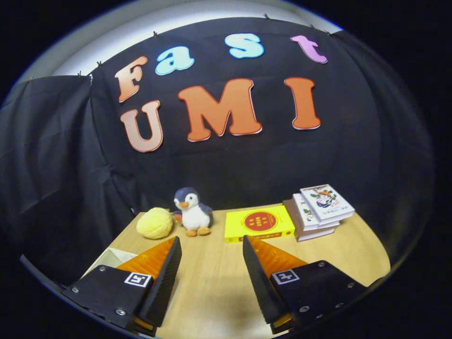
By my estimate, the penguin toy is fifty-eight centimetres from the camera.
The camera depth at the flat yellow box is fifty-two centimetres.
In the real scene, the penguin toy located at (x=192, y=212) and the yellow round plush located at (x=156, y=223) are separated by sixteen centimetres, point to point.
The light wooden table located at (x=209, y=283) and the flat yellow box located at (x=259, y=222) sit about thirty centimetres from each other.
The camera depth at the light wooden table is thirty-four centimetres.
